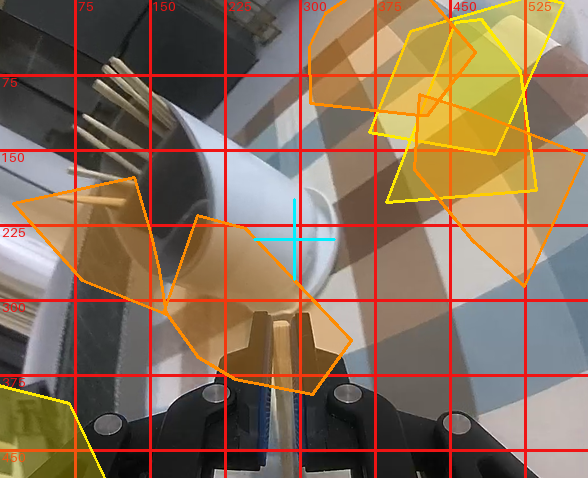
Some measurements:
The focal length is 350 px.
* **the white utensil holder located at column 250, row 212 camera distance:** 22 centimeters
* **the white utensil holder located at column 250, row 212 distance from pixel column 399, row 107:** 16 centimeters
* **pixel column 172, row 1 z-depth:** 131 centimeters
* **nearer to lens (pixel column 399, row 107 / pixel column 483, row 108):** pixel column 483, row 108
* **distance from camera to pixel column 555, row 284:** 14 centimeters
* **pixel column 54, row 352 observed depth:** 71 centimeters
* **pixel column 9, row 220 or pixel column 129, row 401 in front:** pixel column 129, row 401
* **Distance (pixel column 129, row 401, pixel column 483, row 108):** 92 centimeters
